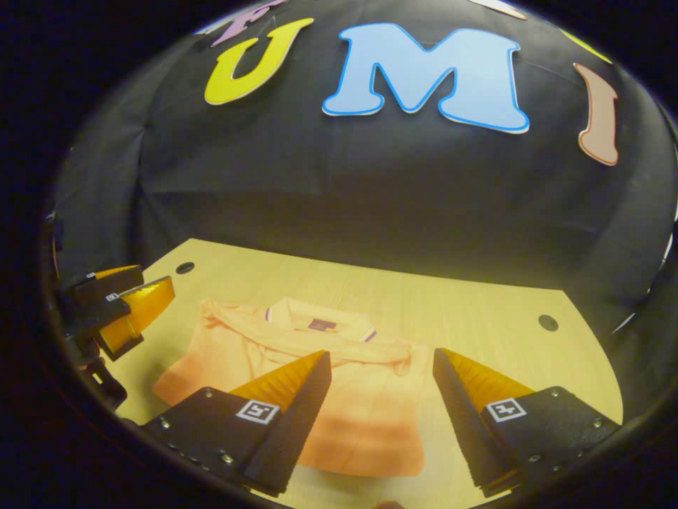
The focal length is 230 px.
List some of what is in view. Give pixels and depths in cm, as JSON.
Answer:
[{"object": "orange polo shirt", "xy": [353, 396], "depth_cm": 21.4}, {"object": "wooden table", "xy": [480, 318], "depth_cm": 32.4}]

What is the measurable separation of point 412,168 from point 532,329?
0.396 metres

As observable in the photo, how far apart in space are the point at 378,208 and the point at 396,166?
0.303ft

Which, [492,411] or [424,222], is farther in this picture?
[424,222]

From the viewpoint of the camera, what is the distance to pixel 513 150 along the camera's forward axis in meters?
0.253

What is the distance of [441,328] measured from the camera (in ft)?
1.030

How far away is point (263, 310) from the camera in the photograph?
13.86 inches

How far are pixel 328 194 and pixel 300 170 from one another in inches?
2.99

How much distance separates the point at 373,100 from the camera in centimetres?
29.1

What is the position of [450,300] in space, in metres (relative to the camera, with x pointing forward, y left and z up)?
(0.375, -0.206, -0.099)

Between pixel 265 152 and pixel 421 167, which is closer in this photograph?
pixel 421 167

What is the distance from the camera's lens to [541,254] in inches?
13.24

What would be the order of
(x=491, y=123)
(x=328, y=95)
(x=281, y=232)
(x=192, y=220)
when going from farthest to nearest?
(x=192, y=220)
(x=281, y=232)
(x=328, y=95)
(x=491, y=123)

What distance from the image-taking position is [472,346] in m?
0.270

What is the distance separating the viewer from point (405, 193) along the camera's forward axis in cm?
36.5

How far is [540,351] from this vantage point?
0.225 m

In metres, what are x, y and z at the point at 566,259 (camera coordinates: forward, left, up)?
(0.314, -0.506, -0.007)

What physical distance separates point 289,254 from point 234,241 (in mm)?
164
